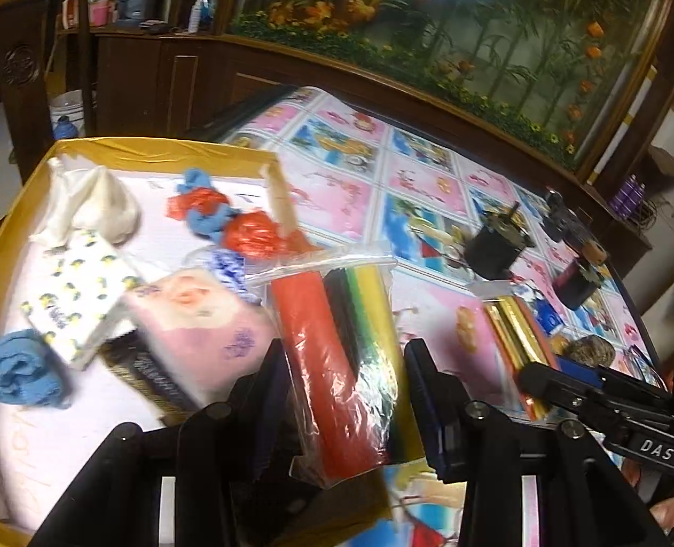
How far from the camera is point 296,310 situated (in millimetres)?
123

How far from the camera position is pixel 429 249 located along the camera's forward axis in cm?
36.6

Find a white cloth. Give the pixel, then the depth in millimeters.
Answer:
(93, 205), 185 millimeters

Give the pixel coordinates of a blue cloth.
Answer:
(18,371)

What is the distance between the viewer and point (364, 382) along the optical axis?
4.39 inches

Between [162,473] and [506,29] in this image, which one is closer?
[162,473]

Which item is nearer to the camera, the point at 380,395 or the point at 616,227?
the point at 380,395

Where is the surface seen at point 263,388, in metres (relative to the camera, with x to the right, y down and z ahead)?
(-0.022, 0.034, 0.092)

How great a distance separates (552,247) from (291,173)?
470 mm

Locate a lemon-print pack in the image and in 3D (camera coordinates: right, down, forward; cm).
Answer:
[77, 286], at (-15.2, 0.9, 14.8)

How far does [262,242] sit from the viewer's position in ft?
0.765

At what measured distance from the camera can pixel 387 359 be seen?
0.384 ft

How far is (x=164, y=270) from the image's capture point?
0.223 meters

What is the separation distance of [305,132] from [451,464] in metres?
0.487

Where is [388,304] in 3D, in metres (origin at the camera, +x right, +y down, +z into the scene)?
(0.021, 0.013, 0.132)

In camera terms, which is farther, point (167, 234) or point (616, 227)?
point (616, 227)

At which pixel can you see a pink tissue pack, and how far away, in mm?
(205, 322), 148 mm

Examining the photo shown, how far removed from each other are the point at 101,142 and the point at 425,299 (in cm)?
34.9

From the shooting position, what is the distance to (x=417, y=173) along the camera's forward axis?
1.676ft

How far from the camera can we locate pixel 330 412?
10.6cm

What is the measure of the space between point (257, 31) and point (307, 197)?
124.2cm

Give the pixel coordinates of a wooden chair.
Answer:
(23, 61)
